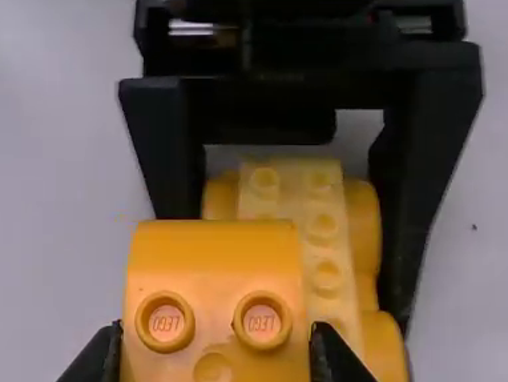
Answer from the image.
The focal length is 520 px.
Input: Measure how far the yellow block @ (213, 373) is from the gripper's fingertips. Use inches. Reply in plain English.
Output: Measured from the fingertips, the yellow block @ (213, 373) is 0.3 inches away.
